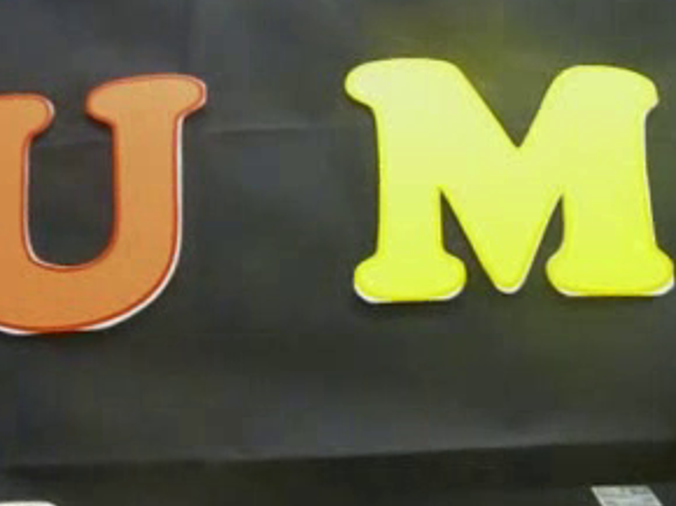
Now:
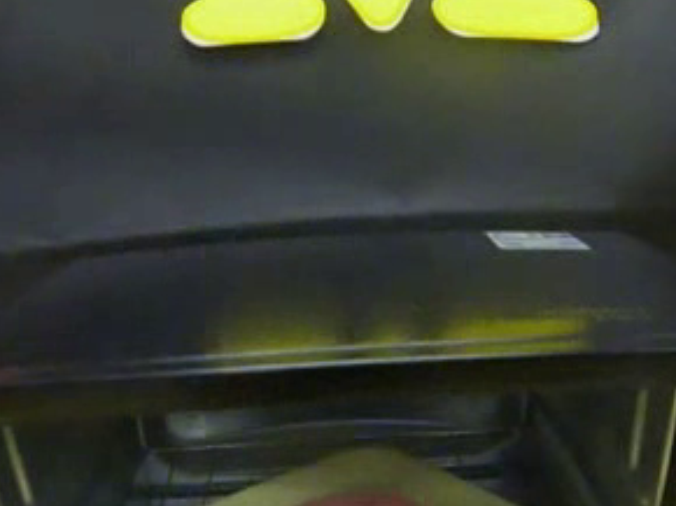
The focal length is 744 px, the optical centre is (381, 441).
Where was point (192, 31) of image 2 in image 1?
[362, 288]
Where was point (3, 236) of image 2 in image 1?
[210, 443]
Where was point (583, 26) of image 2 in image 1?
[662, 281]
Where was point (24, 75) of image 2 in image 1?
[227, 313]
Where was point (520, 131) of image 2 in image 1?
[611, 372]
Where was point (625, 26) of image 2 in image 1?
out of view
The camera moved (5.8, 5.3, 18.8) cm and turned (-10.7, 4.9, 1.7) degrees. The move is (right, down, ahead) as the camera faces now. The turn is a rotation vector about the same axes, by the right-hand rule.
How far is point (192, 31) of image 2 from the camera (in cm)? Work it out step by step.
Same point in image 1: (362, 288)
Lens distortion: too large to triangulate
Depth ≈ 46.2 cm
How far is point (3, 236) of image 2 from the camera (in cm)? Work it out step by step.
Same point in image 1: (210, 443)
Lens distortion: too large to triangulate
Depth ≈ 49.0 cm
